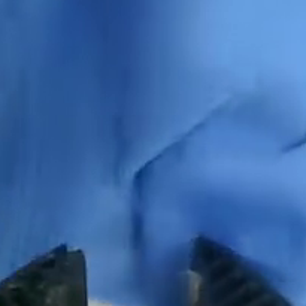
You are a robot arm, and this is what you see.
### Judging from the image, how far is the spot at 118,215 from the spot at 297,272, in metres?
roughly 0.04 m

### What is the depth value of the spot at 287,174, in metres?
roughly 0.14 m

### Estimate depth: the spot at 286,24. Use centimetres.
roughly 12 cm

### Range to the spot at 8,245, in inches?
roughly 6 in

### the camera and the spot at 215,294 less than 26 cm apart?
yep

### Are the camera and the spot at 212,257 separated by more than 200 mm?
nope

